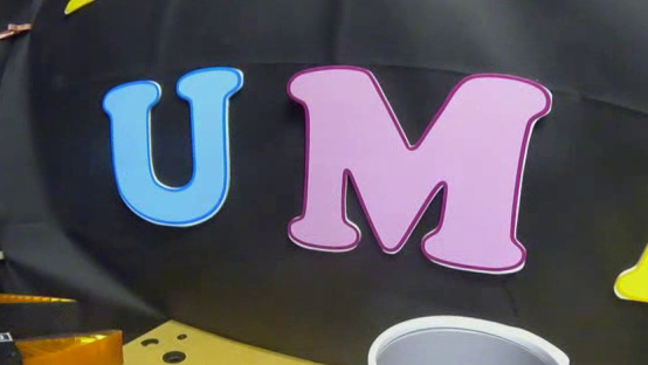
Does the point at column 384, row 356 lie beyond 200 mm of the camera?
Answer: Yep
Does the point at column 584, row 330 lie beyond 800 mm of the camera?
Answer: Nope
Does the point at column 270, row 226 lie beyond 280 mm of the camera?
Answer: Yep
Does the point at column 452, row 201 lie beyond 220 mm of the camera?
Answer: Yep
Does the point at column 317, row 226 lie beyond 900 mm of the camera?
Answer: Nope
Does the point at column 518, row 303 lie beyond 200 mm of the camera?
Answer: Yep
